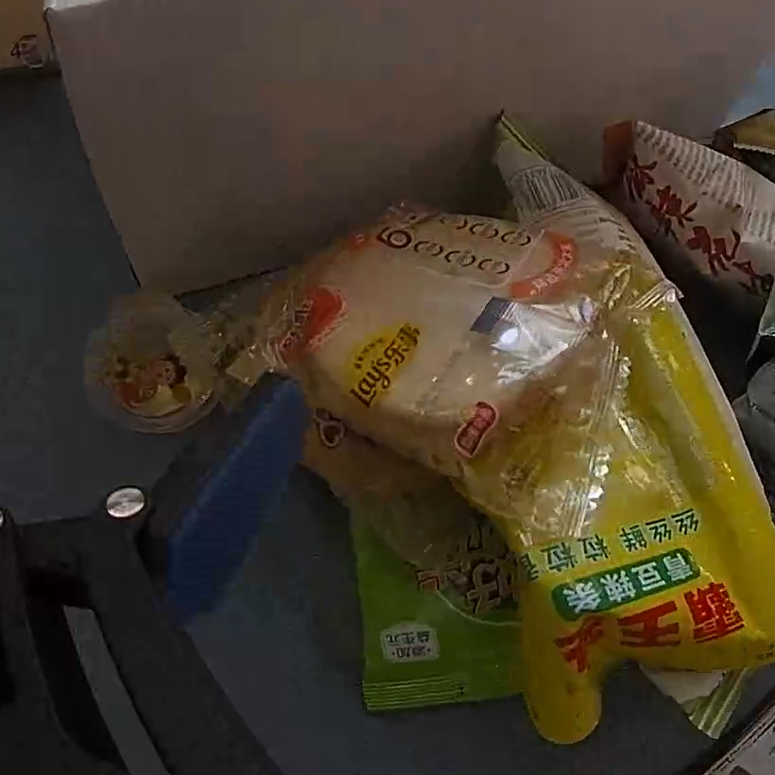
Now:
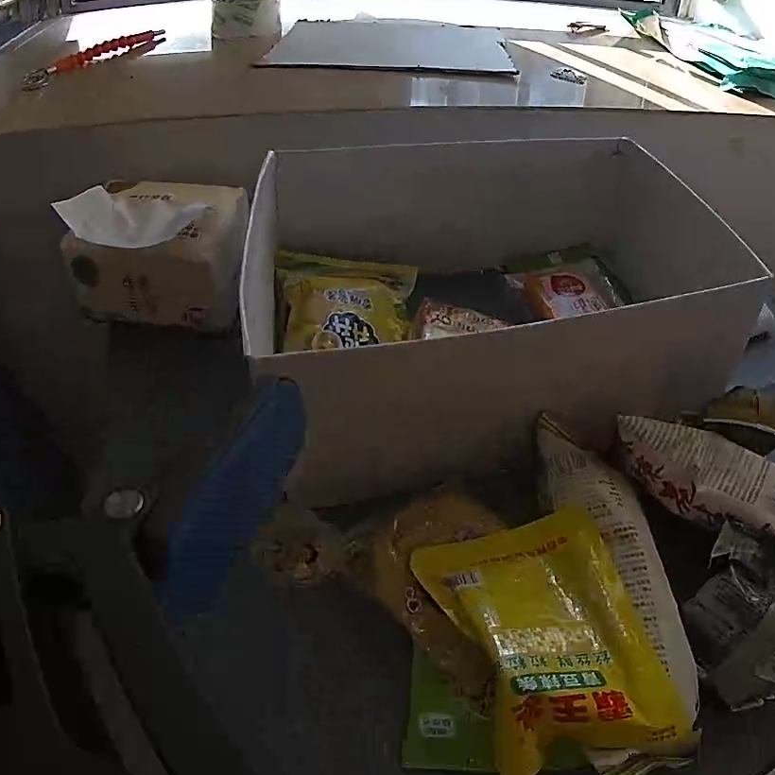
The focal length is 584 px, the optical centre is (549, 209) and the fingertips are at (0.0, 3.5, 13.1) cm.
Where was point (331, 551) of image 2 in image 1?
[195, 355]
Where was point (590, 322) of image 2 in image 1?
out of view
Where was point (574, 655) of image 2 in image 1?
[645, 524]
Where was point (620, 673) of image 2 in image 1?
[715, 546]
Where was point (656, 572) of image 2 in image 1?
[704, 361]
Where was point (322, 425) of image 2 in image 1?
[169, 136]
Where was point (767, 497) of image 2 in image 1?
out of view
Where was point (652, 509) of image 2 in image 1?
[675, 269]
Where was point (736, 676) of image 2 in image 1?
out of view
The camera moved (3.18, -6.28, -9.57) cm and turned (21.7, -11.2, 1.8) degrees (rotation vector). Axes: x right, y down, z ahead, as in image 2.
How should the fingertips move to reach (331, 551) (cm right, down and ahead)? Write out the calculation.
Match in image 1: (195, 355)
Lens distortion: too large to triangulate
Depth ≈ 22.6 cm
Right of the camera ≈ -10.3 cm
Down from the camera ≈ 16.1 cm
From the fingertips = (right, down, depth) - fingertips = (-10.3, 16.1, 22.6) - (0.0, 3.5, 13.1) = (-10.3, 12.6, 9.5) cm
If I closed now, would that point be between the fingertips? no
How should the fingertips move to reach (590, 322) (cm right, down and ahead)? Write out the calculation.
Match in image 1: out of view, so can't triangulate
Depth ≈ 27.3 cm
Right of the camera = (x - centre x) × depth / focal length = (590 - 549) × 27.3 / 584 = 1.9 cm
Down from the camera = (y - centre y) × depth / focal length = (322 - 209) × 27.3 / 584 = 5.3 cm
From the fingertips = (right, down, depth) - fingertips = (1.9, 5.3, 27.3) - (0.0, 3.5, 13.1) = (1.9, 1.8, 14.2) cm
If I closed now, would that point be between the fingertips? no
